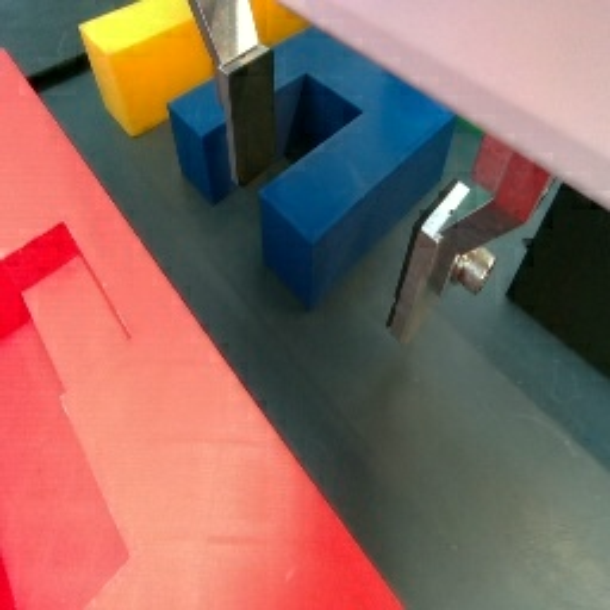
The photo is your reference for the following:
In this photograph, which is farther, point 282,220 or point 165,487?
point 282,220

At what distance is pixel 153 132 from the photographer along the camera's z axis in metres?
0.220

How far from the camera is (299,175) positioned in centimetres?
15.2

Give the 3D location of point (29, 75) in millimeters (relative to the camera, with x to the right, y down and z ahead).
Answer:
(-170, -110, 234)

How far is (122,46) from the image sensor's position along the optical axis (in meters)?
0.192

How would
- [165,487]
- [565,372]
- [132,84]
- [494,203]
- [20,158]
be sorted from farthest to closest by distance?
[132,84] → [565,372] → [20,158] → [494,203] → [165,487]

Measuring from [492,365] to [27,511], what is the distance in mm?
163

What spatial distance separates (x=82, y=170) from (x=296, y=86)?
117mm

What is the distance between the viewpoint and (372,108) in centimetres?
17.6

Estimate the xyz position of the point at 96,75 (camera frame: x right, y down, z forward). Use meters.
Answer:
(-0.118, -0.102, 0.216)

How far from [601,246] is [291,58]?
0.155 metres

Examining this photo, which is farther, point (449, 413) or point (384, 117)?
point (384, 117)

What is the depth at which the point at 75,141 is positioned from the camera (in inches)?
8.52

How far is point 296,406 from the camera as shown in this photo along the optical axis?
0.448 feet

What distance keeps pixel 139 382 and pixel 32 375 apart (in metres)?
0.081

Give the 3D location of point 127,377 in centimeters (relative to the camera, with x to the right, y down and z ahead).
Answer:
(-3.7, 1.1, 8.0)

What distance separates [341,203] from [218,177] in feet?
0.229

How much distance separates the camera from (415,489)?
0.401ft

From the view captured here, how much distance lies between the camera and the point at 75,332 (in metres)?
0.098

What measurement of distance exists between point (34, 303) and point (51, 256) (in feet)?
0.036

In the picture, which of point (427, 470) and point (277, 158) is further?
point (277, 158)

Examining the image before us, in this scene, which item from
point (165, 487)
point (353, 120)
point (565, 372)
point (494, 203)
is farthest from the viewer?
point (353, 120)

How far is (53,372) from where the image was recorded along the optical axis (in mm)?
133
